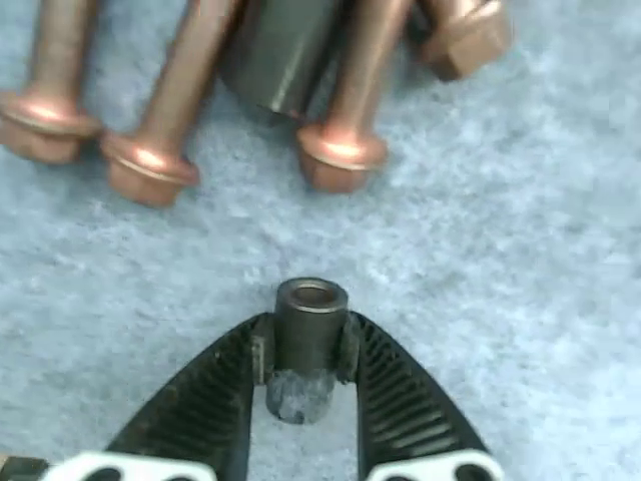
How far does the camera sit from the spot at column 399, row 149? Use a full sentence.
Measured from the camera, the spot at column 399, row 149 is 10 centimeters away.
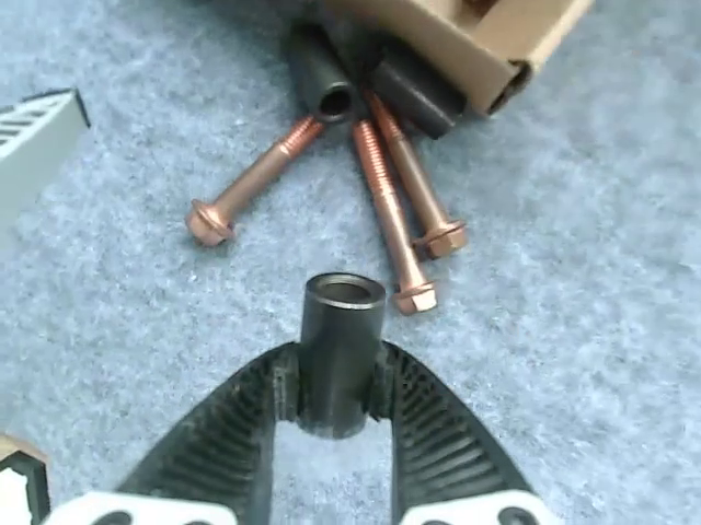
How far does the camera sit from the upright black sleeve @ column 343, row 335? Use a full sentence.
Measured from the camera, the upright black sleeve @ column 343, row 335 is 10 centimeters away.
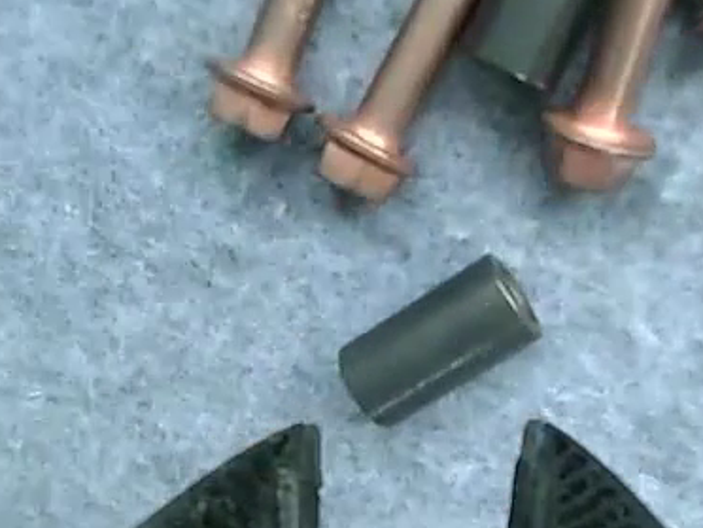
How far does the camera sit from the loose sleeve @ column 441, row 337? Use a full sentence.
Measured from the camera, the loose sleeve @ column 441, row 337 is 15 centimeters away.
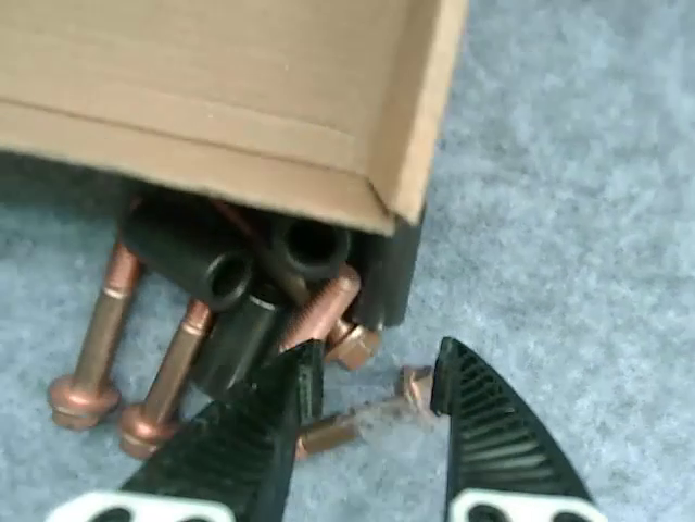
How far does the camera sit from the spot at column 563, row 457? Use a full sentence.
Measured from the camera, the spot at column 563, row 457 is 9 centimeters away.
